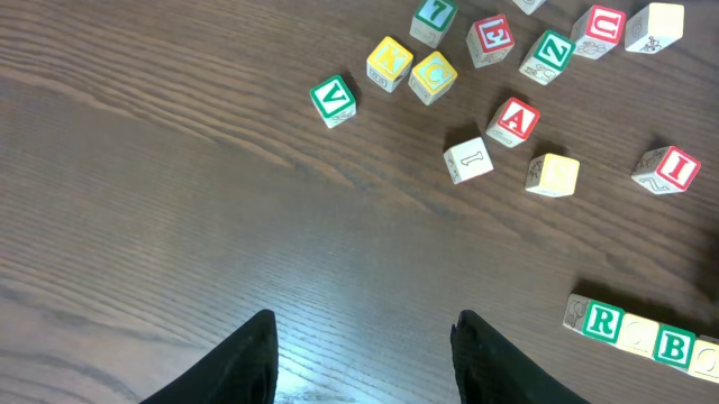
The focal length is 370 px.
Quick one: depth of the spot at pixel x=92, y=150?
Around 13.5 inches.

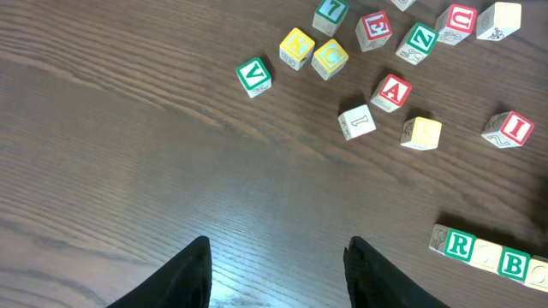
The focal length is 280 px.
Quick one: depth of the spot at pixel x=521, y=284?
Around 12.7 inches.

